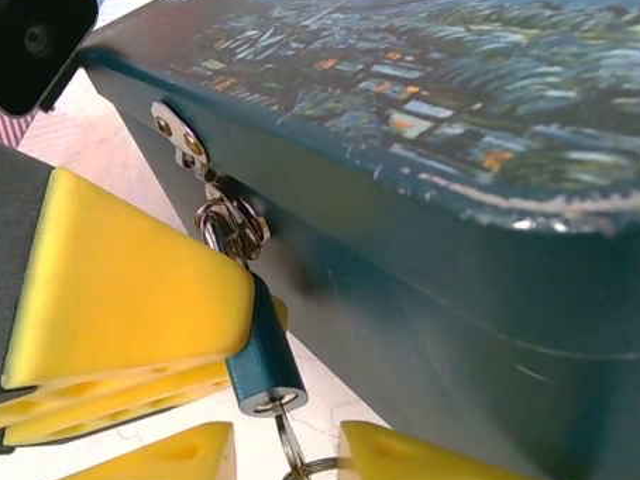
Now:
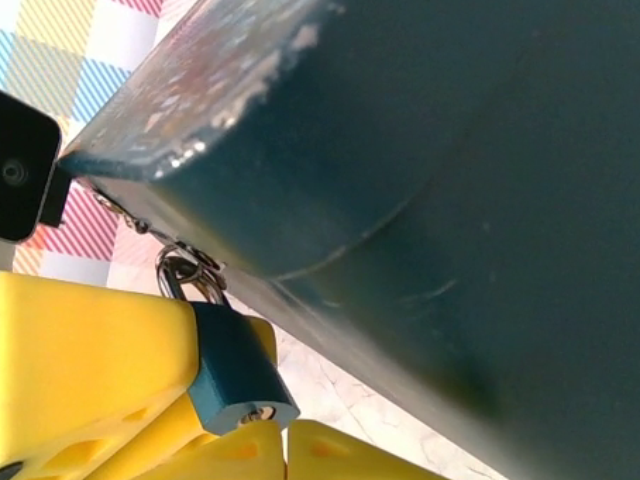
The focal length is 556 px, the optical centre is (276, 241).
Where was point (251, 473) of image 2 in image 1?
moved
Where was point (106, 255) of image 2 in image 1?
hidden
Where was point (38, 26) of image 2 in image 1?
out of view
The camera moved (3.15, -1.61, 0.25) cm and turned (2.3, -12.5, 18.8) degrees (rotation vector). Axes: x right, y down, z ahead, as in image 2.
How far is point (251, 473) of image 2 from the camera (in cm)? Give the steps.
Same point in image 1: it moved, so can't triangulate
Depth by eye ≈ 7.2 cm
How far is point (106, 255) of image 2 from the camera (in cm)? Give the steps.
Same point in image 1: hidden, so can't triangulate
Depth by eye ≈ 74.9 cm
